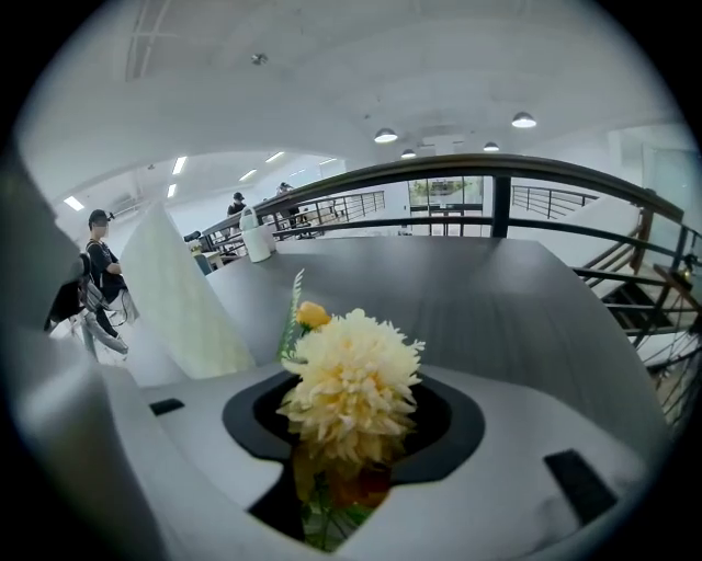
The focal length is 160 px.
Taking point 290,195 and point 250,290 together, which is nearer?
point 250,290

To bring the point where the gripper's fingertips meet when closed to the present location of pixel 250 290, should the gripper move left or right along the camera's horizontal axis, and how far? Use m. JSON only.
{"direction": "left", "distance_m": 0.260}

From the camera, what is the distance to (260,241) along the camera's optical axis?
0.593 meters

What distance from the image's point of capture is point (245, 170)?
470.9cm

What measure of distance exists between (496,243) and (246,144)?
356.4 centimetres

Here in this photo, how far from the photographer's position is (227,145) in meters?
1.841

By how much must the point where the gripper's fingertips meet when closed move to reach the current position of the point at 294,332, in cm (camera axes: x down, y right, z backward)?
(3.0, -7.9, -12.4)

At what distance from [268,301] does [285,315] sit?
0.080 m

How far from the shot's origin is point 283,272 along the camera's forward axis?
46.4cm

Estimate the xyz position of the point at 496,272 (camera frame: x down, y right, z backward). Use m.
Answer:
(-0.009, 0.291, -0.273)

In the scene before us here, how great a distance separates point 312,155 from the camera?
336.9 cm

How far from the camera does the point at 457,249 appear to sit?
0.402 m

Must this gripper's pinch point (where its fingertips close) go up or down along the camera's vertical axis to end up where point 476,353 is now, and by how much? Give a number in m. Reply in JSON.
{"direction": "down", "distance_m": 0.032}

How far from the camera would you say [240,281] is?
0.475 metres

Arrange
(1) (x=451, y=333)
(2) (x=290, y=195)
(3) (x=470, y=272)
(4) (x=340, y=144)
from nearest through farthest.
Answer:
(1) (x=451, y=333)
(3) (x=470, y=272)
(2) (x=290, y=195)
(4) (x=340, y=144)

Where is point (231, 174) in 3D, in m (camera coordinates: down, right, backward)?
(-3.721, -4.393, -4.658)

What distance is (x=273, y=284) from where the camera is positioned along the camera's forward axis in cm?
40.3

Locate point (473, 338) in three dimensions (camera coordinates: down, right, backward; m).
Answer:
(0.074, 0.144, -0.166)

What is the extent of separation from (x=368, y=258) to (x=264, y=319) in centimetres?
29.7

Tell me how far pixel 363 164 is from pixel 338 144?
4.828ft

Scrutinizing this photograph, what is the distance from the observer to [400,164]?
0.539 m

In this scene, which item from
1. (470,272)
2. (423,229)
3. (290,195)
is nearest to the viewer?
(470,272)

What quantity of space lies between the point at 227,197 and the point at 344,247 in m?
7.189

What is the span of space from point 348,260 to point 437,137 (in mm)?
6232

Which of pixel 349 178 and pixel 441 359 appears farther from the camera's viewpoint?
pixel 349 178

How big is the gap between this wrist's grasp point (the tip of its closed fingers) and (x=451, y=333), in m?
0.150

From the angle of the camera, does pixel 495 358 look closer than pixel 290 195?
Yes
